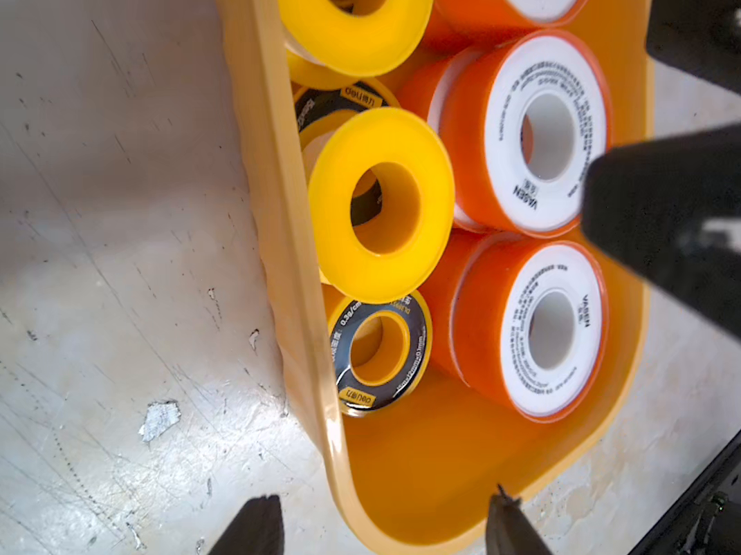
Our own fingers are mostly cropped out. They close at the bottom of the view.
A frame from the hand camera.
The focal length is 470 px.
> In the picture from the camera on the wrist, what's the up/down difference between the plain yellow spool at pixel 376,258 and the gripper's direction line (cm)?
up: 2.5
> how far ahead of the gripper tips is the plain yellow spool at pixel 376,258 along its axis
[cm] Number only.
6.6
